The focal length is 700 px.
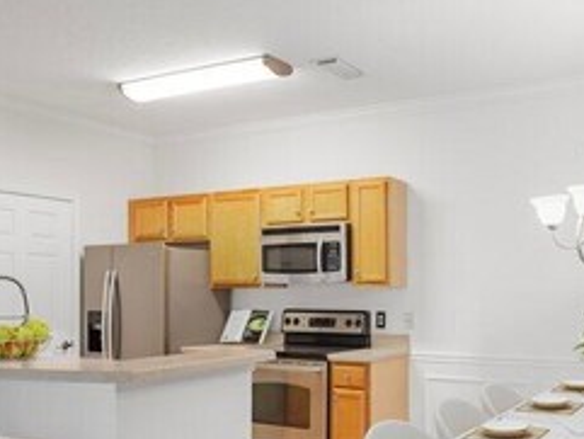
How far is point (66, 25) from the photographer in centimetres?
389

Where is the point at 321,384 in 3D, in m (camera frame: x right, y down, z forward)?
(0.21, 1.12, 4.61)

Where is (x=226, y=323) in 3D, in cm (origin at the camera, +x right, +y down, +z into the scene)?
(-51, 88, 578)

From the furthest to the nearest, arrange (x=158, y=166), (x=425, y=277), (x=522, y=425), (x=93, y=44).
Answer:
1. (x=158, y=166)
2. (x=425, y=277)
3. (x=93, y=44)
4. (x=522, y=425)

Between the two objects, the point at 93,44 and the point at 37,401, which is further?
the point at 93,44

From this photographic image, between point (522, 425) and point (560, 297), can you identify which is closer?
point (522, 425)

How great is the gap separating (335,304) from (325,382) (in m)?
0.81

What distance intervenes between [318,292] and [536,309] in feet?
5.55

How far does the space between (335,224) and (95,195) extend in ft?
6.75

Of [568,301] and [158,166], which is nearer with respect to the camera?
[568,301]

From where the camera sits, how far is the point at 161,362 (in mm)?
2895

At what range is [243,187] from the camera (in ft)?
19.0

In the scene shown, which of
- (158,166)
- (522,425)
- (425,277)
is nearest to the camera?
(522,425)

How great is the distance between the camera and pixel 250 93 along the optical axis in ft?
16.3

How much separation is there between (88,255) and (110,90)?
1.26 m

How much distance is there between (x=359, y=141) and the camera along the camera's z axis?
531 cm

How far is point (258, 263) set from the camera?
17.6 feet

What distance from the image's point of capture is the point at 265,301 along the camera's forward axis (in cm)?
566

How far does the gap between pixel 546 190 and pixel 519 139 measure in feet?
1.29

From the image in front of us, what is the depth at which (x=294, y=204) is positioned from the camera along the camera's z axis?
529 centimetres

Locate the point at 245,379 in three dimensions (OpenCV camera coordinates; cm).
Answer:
(-21, 76, 328)

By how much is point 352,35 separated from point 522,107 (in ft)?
4.86

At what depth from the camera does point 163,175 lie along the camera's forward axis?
20.9 ft
